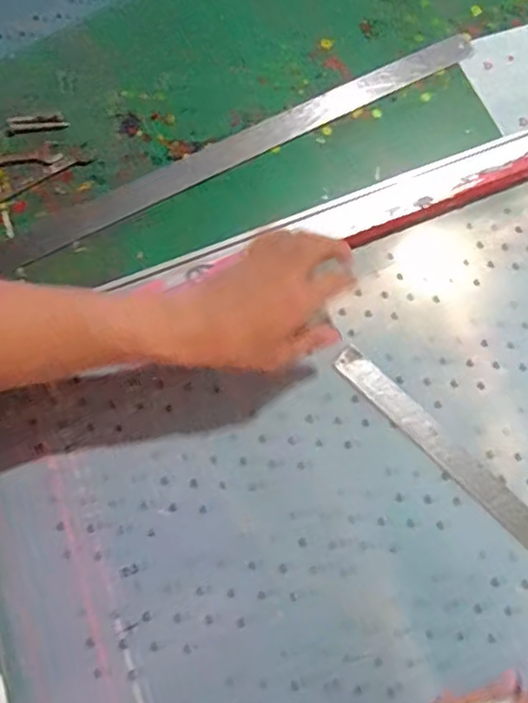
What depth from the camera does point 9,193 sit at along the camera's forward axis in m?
0.611

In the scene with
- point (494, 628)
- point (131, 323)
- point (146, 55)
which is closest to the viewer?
point (131, 323)

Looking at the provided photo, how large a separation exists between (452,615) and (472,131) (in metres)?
0.436

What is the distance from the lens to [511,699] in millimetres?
461

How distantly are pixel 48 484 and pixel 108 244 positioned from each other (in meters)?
0.211

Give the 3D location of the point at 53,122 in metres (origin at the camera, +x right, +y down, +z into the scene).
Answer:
(-0.212, -0.234, 0.631)

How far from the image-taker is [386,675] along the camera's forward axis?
52.8cm

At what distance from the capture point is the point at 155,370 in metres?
0.578

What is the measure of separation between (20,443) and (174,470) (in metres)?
0.128

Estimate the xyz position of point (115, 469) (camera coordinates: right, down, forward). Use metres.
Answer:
(-0.120, 0.088, 0.561)

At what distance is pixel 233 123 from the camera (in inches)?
24.64

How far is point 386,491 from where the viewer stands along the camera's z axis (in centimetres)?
55.6

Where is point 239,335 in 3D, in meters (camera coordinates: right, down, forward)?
(-0.017, -0.016, 0.480)

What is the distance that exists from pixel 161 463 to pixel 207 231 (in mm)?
211

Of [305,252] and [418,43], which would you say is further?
[418,43]

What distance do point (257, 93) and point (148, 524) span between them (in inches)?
16.48

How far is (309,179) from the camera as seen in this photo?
609 mm

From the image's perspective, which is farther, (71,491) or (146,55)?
(146,55)

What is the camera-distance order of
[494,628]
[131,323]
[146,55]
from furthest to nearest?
[146,55]
[494,628]
[131,323]

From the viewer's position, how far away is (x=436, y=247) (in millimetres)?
596

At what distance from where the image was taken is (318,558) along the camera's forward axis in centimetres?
54.8

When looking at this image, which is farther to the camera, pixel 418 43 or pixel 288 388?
pixel 418 43

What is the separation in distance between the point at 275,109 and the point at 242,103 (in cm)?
3.5
